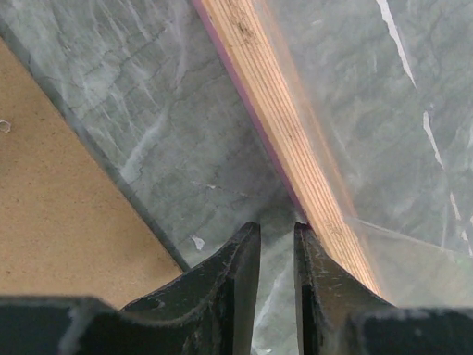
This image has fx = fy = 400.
Check: the brown backing board near 21,225 lies to the left of the end effector?
Yes
